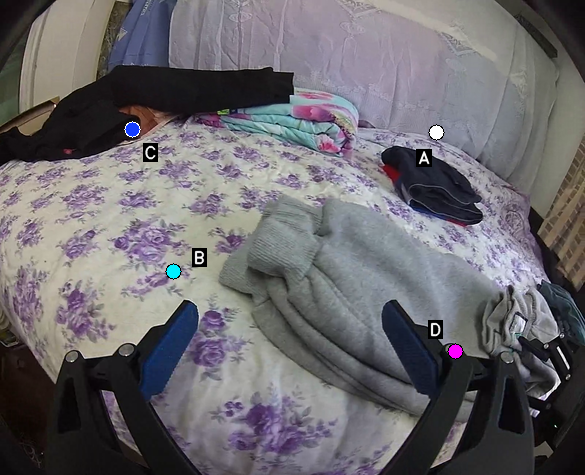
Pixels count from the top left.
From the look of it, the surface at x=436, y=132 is seven hundred eleven millimetres from the camera.
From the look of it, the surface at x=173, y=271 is one hundred sixty-nine millimetres from the camera.
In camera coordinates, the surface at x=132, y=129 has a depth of three hundred sixty-seven millimetres.
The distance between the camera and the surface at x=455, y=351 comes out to sixty-one millimetres.
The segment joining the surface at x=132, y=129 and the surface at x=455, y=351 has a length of five hundred ninety-two millimetres.
